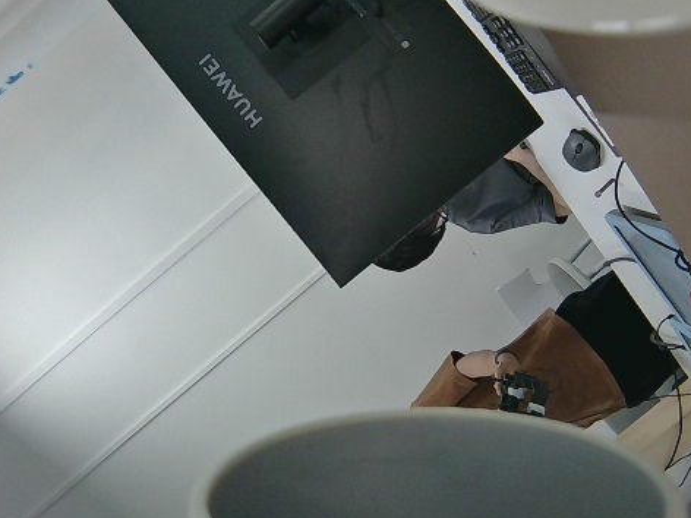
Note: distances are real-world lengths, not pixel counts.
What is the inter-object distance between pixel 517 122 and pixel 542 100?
1.412ft

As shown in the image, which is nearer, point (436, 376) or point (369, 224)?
point (369, 224)

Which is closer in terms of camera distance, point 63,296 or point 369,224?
point 369,224

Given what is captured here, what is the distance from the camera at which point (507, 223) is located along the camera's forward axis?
1733 mm

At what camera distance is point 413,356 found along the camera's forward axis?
2.903m

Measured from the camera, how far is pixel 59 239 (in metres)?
2.596

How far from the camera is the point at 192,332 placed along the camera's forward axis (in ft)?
9.007

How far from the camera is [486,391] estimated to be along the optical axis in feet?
6.785

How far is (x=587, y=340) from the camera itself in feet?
6.546

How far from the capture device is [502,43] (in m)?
1.100

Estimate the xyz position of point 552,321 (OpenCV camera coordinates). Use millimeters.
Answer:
(641, 193, 2068)

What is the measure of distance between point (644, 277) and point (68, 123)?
2.046 m

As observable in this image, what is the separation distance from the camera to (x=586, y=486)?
0.141 metres

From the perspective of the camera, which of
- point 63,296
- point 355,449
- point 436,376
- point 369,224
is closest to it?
point 355,449

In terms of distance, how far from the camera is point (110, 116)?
8.269 feet

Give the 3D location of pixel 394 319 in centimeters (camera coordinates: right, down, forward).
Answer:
(20.8, 25.7, 285.2)

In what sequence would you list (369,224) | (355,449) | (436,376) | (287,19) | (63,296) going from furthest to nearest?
(63,296) → (436,376) → (369,224) → (287,19) → (355,449)

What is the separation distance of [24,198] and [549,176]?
76.95 inches

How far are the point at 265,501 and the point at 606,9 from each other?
11.4cm

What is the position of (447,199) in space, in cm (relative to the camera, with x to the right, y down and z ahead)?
(12.1, -7.1, 80.5)

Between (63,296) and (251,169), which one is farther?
(63,296)

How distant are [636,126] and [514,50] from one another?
443 millimetres

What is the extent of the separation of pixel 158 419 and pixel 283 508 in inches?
111.79
